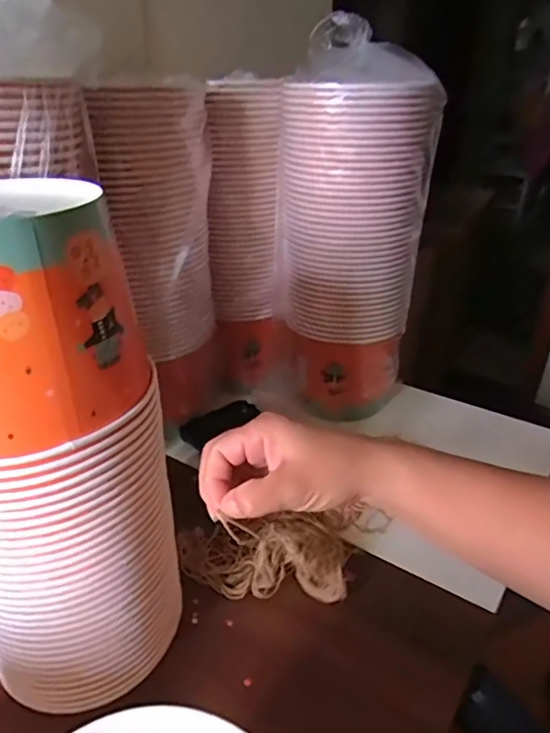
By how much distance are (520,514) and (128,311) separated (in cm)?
28.2

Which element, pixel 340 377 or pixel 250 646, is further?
pixel 340 377

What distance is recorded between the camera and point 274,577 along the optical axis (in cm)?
52.7

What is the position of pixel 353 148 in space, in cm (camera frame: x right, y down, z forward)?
(8.7, -24.2, 60.6)

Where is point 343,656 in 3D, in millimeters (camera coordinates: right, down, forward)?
(58, 245, 460)

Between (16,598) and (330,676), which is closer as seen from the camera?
(16,598)

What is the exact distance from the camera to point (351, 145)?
60.4cm

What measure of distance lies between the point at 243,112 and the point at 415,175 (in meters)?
0.22

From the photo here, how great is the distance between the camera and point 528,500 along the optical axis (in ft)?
1.12

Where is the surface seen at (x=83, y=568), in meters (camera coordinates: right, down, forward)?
(-0.143, 0.152, 0.408)

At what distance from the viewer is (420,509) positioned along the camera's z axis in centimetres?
35.4

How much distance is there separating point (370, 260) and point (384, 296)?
56 millimetres

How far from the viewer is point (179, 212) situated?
59.6 centimetres

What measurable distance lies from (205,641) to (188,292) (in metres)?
0.37

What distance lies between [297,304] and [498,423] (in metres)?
0.34

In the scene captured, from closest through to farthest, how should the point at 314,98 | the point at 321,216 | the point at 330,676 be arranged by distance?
the point at 330,676
the point at 314,98
the point at 321,216

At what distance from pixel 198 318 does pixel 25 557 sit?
375 millimetres

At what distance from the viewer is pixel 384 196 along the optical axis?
643 millimetres

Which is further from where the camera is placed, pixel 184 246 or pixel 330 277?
pixel 330 277

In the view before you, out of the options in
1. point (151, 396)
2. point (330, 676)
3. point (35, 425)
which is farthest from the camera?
point (330, 676)

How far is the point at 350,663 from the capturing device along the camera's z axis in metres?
0.46

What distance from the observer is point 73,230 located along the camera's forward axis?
11.81 inches

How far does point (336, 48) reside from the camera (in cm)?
70.2
